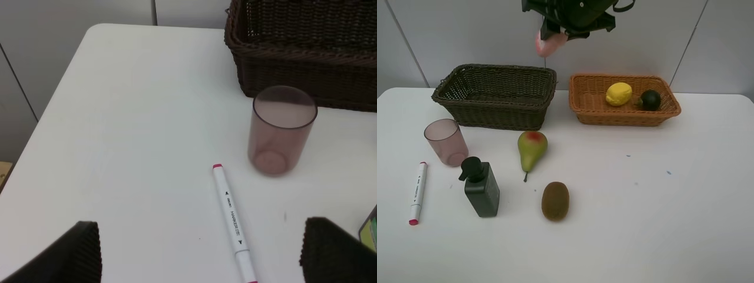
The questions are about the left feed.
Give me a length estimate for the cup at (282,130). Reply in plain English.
A ruler laid along the cup at (282,130) would read about 0.101 m.
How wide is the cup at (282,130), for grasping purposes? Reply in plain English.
The cup at (282,130) measures 0.058 m across.
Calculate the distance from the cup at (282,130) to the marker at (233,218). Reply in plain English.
The real-world distance between the cup at (282,130) and the marker at (233,218) is approximately 0.101 m.
